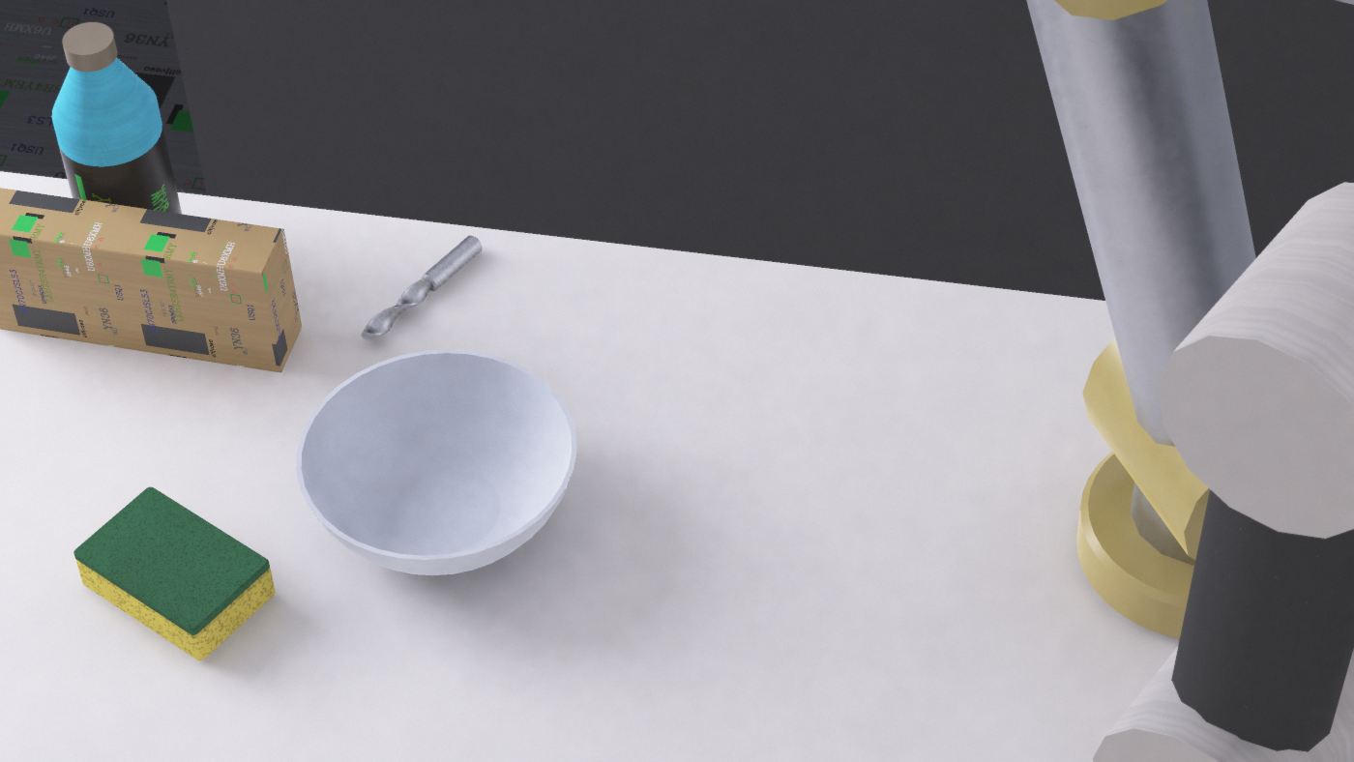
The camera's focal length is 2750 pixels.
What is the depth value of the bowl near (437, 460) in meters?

1.62

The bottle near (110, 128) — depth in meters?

1.64

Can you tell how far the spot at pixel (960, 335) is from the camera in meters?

1.69

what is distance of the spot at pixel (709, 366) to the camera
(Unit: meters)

1.67

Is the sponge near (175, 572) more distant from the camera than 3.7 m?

no

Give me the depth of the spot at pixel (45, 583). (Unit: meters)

1.57

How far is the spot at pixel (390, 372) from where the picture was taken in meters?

1.61

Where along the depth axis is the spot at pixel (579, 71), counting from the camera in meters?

2.13

